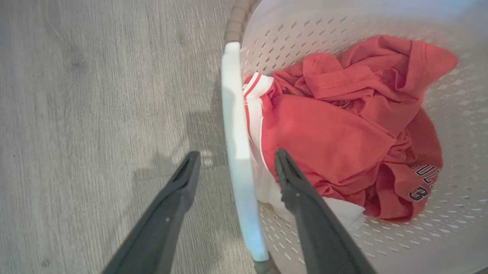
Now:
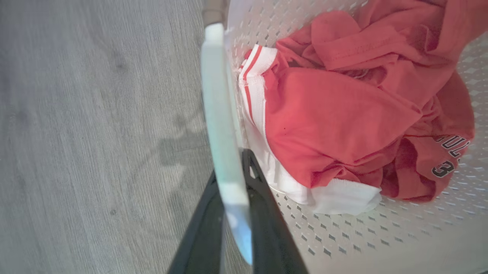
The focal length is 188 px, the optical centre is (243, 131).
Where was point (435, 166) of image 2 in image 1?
moved
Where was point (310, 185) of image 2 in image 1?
hidden
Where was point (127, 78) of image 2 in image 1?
[84, 80]
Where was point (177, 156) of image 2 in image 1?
[141, 187]
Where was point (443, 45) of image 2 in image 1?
moved
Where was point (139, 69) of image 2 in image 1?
[101, 68]
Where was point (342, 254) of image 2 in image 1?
out of view
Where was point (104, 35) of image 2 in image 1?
[61, 25]
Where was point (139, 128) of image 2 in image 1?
[93, 145]
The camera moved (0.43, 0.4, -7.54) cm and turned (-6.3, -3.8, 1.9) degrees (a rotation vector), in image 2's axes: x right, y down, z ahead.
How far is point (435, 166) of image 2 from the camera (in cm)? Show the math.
Same point in image 1: it moved, so can't triangulate
Depth ~ 18.8 cm
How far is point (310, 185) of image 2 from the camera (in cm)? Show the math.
Same point in image 1: hidden, so can't triangulate
Depth ~ 18.9 cm
